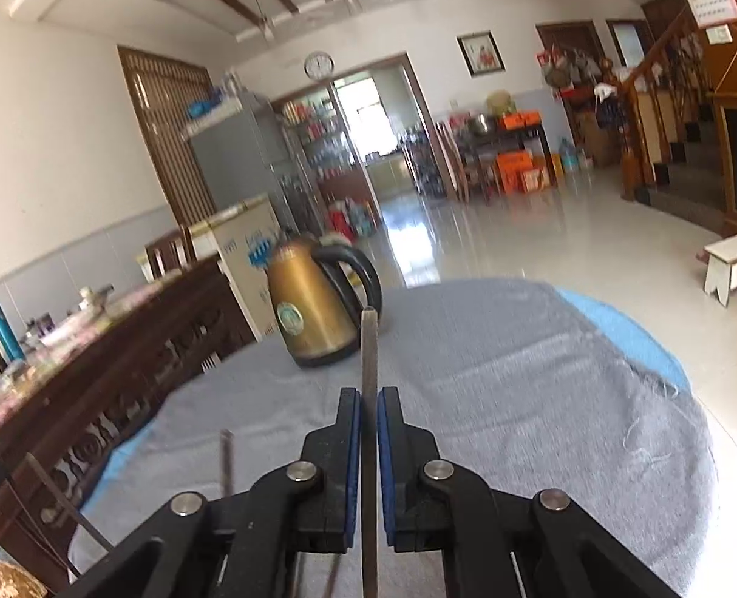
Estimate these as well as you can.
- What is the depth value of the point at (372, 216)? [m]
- 4.62 metres, roughly.
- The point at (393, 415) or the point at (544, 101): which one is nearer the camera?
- That would be the point at (393, 415).
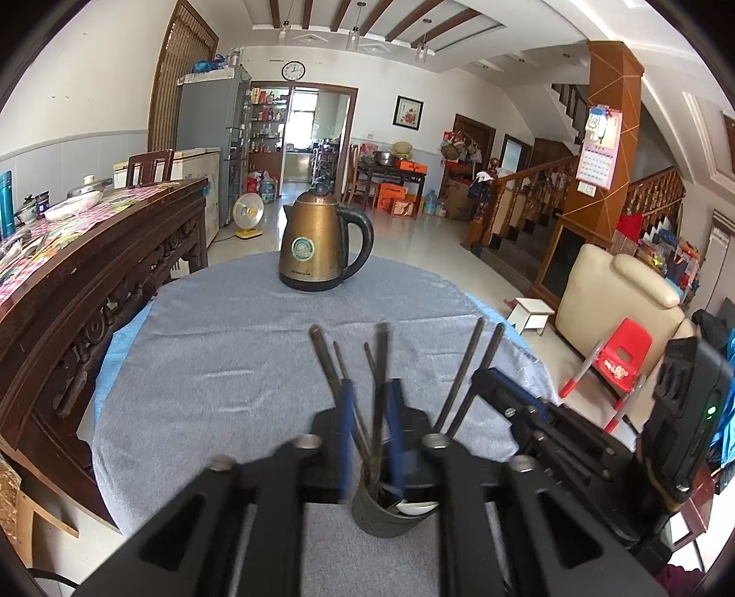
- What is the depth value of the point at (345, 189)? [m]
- 4.46 metres, roughly.
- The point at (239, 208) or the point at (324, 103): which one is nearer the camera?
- That would be the point at (239, 208).
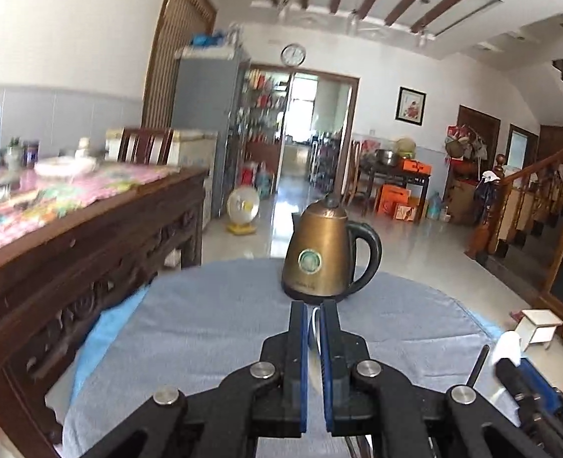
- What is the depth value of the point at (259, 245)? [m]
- 2.70 metres, roughly.
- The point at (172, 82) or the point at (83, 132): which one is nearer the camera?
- That would be the point at (83, 132).
